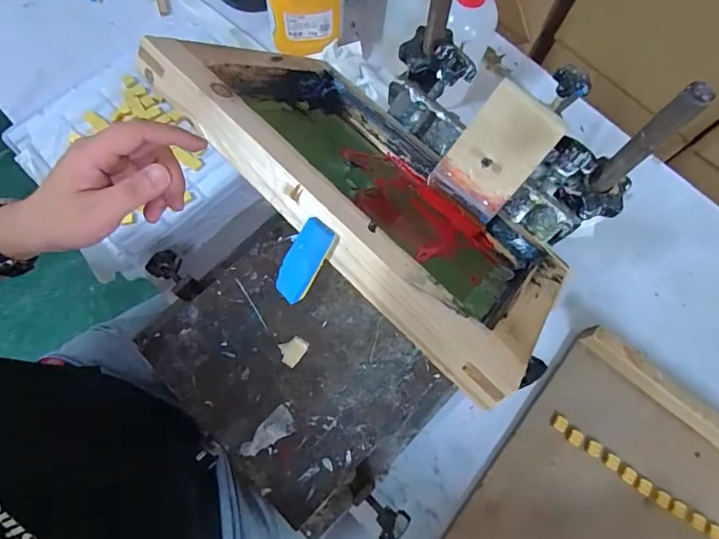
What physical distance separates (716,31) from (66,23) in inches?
42.06

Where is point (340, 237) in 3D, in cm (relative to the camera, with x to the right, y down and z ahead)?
(-1.1, -1.8, 24.7)

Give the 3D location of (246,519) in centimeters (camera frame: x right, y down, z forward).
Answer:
(-13.1, 28.9, 51.6)

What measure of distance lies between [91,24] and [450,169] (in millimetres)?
601

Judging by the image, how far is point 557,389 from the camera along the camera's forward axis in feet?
1.668

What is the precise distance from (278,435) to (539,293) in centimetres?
27.2

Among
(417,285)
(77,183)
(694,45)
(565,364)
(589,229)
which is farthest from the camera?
(694,45)

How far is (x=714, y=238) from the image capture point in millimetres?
597

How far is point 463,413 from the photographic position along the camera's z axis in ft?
1.651

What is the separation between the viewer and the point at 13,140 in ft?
1.793

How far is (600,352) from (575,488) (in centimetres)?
14.6

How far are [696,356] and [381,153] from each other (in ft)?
1.526

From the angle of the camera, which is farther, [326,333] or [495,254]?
[326,333]

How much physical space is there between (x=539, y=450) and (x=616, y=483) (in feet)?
0.273

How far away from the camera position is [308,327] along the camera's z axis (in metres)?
0.454

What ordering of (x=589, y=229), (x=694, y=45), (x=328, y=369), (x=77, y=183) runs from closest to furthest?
(x=77, y=183)
(x=328, y=369)
(x=589, y=229)
(x=694, y=45)

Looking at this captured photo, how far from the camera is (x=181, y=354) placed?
1.467ft

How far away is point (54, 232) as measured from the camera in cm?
34.7

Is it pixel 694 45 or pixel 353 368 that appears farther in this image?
pixel 694 45

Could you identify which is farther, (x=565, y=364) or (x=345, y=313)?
(x=565, y=364)

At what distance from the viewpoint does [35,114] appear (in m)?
0.563

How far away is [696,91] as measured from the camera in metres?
0.262

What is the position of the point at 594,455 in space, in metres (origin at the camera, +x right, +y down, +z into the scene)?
(0.253, 0.200, 0.488)
